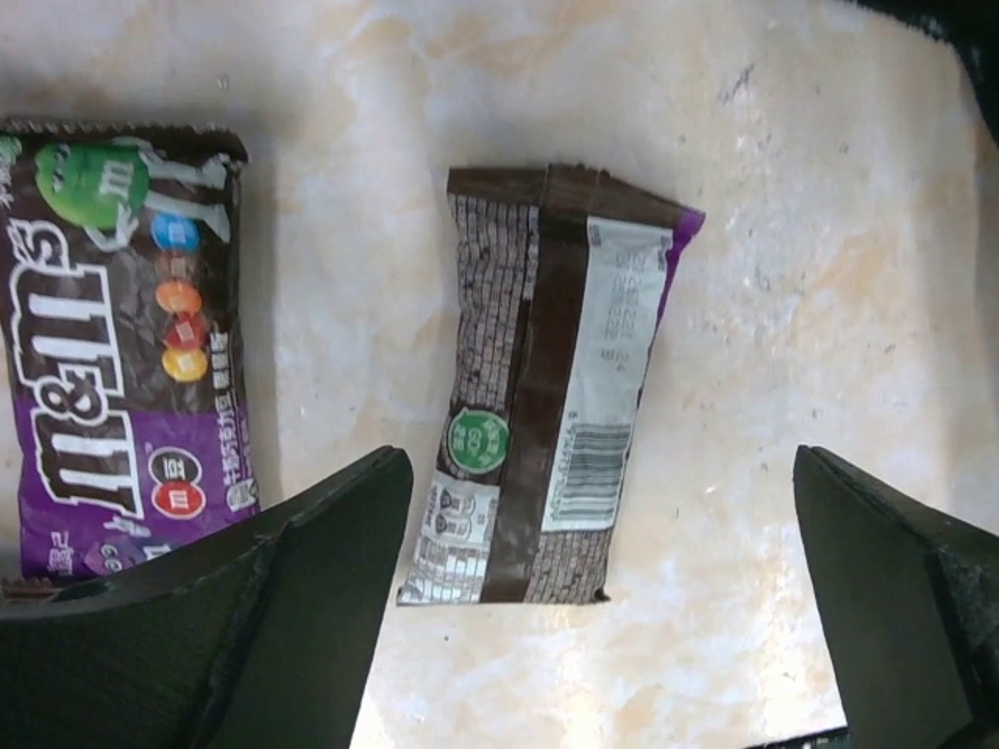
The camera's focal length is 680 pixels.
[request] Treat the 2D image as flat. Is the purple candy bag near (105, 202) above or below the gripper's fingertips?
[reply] above
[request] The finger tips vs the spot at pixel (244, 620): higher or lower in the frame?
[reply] higher
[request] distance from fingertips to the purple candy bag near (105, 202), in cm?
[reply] roughly 11.8 cm
